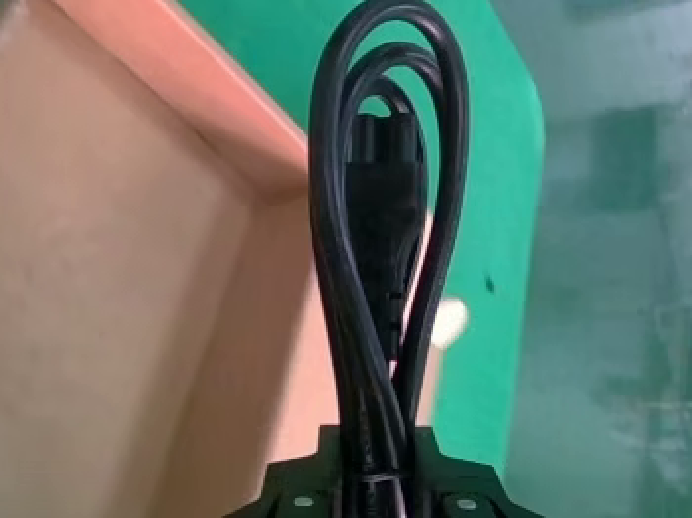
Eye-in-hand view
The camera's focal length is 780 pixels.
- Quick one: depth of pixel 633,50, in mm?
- 3984 millimetres
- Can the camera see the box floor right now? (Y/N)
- Y
